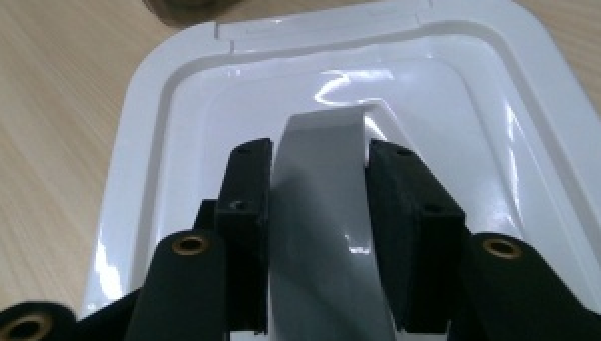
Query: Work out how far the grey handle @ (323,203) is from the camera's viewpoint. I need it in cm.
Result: 8.6
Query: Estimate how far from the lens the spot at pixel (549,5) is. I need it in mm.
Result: 209
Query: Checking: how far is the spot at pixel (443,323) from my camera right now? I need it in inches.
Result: 2.9
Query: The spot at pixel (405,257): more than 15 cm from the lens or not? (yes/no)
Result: no
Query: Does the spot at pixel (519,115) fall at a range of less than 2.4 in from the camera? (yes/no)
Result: no
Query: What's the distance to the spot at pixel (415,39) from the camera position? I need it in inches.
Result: 6.9
